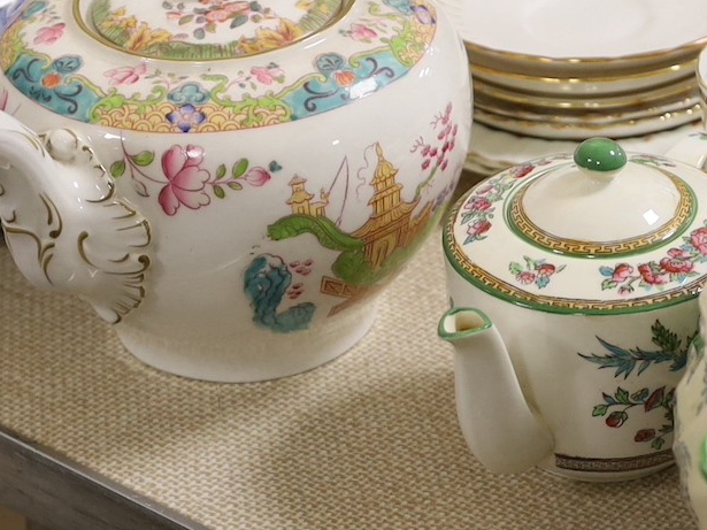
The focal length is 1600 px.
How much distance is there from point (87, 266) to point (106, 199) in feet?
0.11

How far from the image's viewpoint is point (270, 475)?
0.73 m

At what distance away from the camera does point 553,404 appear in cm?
65

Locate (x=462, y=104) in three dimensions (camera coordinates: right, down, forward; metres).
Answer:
(0.05, -0.07, 0.73)

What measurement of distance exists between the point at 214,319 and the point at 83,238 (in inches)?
3.2

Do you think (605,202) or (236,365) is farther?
(236,365)

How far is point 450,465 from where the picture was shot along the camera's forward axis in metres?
0.73

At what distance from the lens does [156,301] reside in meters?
0.72

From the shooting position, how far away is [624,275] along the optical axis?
2.08ft

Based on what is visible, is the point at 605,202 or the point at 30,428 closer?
the point at 605,202

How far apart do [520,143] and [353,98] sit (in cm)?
22

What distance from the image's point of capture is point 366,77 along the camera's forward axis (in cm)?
68

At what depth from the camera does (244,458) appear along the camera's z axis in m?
0.74

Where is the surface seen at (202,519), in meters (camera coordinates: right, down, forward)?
(-0.07, 0.11, 0.71)

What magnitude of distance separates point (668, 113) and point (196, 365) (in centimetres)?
29

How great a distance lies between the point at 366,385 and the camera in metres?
0.79

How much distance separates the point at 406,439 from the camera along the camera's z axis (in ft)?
2.45

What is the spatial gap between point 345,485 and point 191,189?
0.51 feet

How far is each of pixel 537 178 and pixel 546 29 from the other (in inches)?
12.6

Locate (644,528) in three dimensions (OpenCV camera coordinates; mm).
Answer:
(124, 113, 679)
